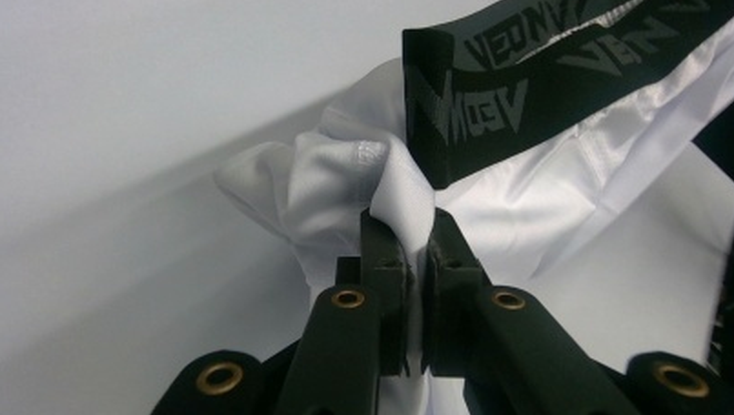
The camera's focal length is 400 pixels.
| distance from the waistband @ column 529, row 82 to point column 164, row 370 | 6.6 inches. |
| line length point column 585, row 250 to point column 394, row 364 | 10.3 inches. |
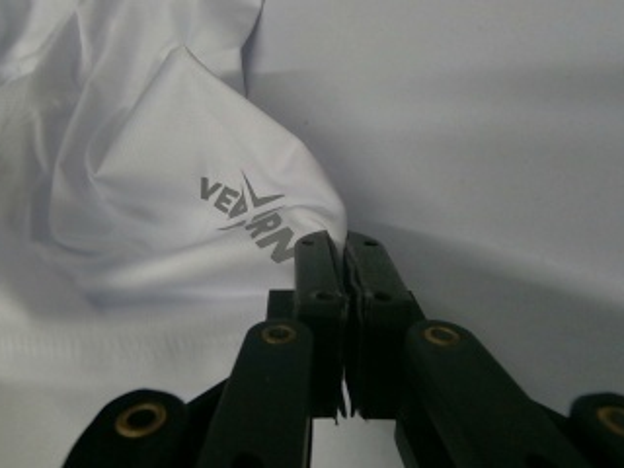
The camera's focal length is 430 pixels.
| distance from point column 381, row 139 to the grey logo @ column 250, row 219 | 2.0 inches. |
| line length point column 459, row 229 to point column 363, row 303 | 1.9 inches. |
